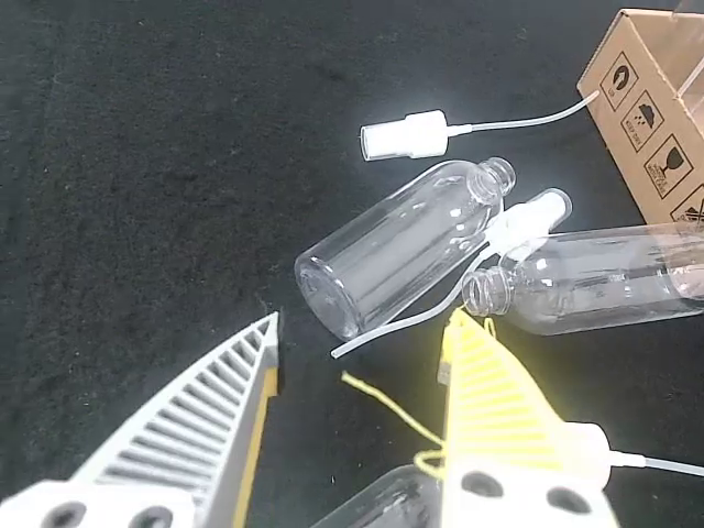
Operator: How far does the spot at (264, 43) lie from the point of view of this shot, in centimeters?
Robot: 30.6cm
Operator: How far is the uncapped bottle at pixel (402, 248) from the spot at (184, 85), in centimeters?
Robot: 16.7cm
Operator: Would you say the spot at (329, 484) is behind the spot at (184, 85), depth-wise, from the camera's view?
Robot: no
